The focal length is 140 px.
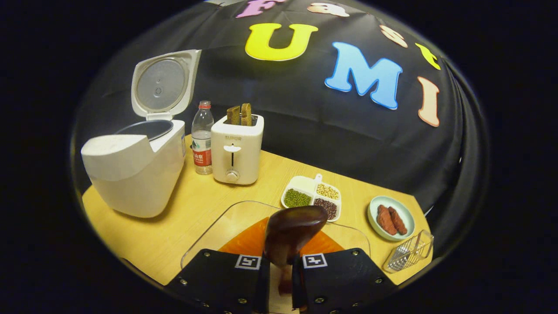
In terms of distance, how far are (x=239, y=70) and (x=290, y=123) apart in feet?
1.215

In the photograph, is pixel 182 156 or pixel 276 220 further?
pixel 182 156

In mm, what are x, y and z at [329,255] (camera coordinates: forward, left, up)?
(65, -30, -67)

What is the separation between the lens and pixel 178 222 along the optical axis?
0.660 ft

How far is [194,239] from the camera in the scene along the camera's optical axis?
182 millimetres

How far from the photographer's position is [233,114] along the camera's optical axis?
328mm

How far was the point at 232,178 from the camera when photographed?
0.330 meters

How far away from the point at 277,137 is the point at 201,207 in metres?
0.447

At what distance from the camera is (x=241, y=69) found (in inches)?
19.40

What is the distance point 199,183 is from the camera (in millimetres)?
326

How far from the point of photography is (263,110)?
22.24 inches

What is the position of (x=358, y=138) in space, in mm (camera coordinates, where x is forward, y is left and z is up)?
(537, -334, 105)

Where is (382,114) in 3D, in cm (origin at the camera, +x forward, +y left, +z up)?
(46.8, -44.3, 22.5)

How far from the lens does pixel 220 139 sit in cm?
27.8

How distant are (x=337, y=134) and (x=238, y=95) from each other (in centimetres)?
47.2

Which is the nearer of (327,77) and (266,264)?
(266,264)

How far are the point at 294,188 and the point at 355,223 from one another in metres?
0.204

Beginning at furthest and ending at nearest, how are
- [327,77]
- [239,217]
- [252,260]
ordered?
[327,77], [239,217], [252,260]

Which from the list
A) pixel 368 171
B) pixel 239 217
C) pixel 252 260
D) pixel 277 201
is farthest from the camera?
pixel 368 171

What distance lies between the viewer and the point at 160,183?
185 mm

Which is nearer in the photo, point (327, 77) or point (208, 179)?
point (208, 179)

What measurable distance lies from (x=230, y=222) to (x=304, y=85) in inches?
22.53

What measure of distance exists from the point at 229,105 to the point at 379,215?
745mm
